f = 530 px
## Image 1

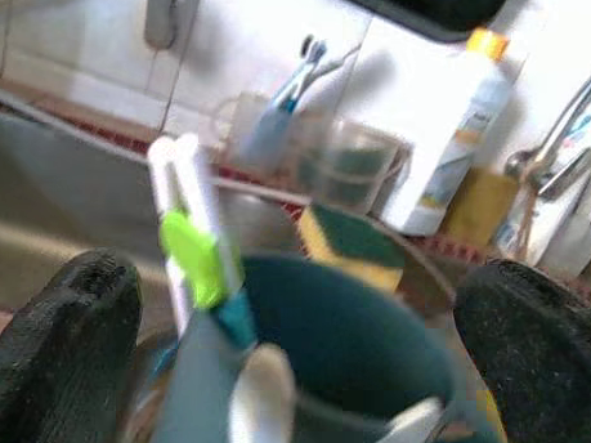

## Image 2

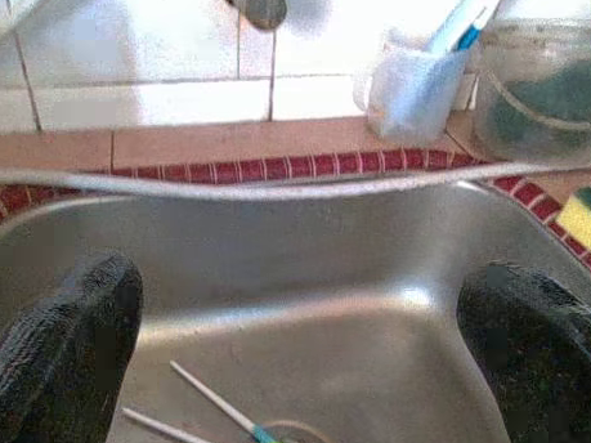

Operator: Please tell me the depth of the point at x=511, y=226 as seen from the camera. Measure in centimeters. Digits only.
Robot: 38.9
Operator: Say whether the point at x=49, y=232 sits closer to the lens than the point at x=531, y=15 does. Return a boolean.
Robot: true
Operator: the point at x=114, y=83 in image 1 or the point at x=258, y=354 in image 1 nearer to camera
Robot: point at x=258, y=354 in image 1
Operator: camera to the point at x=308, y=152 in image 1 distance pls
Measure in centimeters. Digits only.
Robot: 53.6
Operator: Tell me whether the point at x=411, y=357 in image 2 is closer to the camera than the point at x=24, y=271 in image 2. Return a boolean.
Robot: false
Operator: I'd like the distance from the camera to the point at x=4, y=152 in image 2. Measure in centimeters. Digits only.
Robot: 36.3
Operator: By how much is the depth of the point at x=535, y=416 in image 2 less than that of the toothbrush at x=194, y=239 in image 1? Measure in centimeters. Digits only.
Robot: 5.3
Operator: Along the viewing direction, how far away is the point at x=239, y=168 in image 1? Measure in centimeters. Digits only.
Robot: 57.6
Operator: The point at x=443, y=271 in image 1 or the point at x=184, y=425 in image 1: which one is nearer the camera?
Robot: point at x=184, y=425 in image 1
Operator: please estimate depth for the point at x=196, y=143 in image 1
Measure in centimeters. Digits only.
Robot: 12.4
